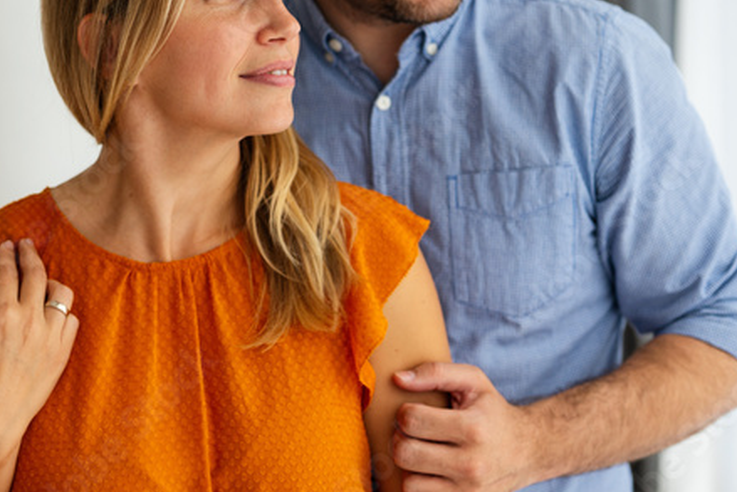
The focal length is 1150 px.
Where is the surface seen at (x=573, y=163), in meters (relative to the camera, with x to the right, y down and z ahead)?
(0.23, -0.09, 1.36)

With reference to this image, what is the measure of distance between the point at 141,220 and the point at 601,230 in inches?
21.5

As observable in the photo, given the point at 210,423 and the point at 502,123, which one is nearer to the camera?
the point at 210,423

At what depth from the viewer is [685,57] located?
2029 millimetres

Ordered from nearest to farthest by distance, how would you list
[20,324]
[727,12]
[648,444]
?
[20,324], [648,444], [727,12]

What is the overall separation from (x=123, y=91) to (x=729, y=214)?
723 mm

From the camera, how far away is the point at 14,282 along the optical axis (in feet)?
3.65

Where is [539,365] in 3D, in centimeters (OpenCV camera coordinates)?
(20, 14, 139)

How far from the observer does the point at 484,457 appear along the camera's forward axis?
3.76ft

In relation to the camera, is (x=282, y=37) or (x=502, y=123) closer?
(x=282, y=37)

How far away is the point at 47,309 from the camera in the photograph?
3.66ft

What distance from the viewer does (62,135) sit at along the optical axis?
8.90ft

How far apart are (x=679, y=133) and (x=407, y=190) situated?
32 cm

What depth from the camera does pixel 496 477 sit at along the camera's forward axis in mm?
1175

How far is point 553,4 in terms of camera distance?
1.40m

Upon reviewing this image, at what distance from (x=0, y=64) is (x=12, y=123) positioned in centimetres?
15

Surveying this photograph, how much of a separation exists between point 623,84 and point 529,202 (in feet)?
0.56

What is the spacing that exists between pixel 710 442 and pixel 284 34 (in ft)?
4.59

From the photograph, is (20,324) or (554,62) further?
(554,62)

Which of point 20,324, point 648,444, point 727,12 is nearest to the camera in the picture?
point 20,324

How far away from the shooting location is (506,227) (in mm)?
1357

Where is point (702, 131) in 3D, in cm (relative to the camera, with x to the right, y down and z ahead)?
(38, -13, 141)

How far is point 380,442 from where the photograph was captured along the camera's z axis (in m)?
1.18
